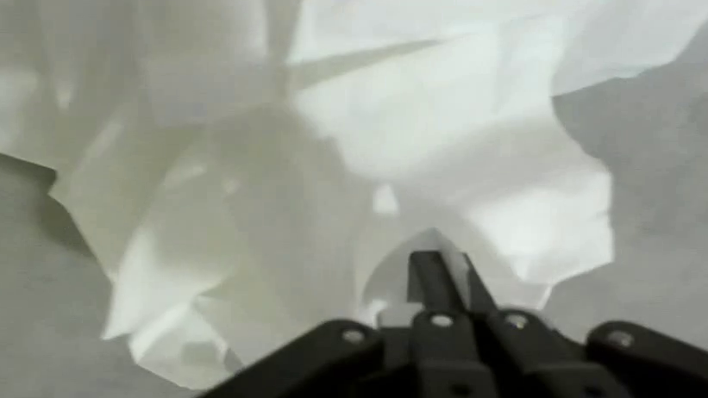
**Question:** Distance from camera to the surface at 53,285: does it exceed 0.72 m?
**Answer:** no

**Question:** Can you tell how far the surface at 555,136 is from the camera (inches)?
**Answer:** ~9.4 in

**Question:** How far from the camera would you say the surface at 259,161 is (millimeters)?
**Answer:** ~223 mm

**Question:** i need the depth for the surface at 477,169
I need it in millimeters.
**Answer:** ~225 mm

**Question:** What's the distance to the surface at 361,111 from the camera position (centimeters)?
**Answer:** ~21.9 cm

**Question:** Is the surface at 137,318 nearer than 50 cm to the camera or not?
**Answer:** yes

